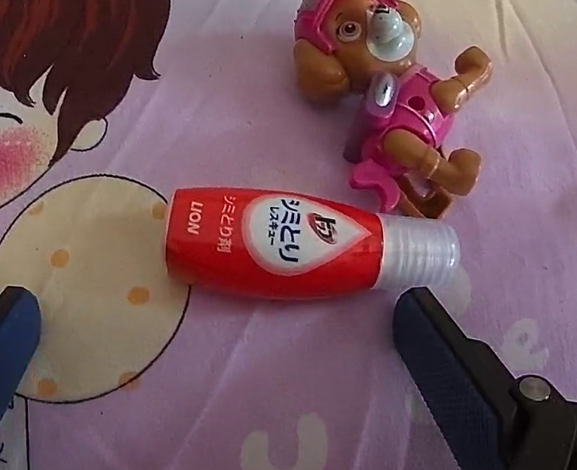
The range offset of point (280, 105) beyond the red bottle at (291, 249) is 3.6cm.
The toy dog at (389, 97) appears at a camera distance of 11.7cm.
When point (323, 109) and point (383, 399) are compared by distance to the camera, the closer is point (383, 399).
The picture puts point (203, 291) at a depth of 11.8cm.
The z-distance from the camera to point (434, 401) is 9.7cm.
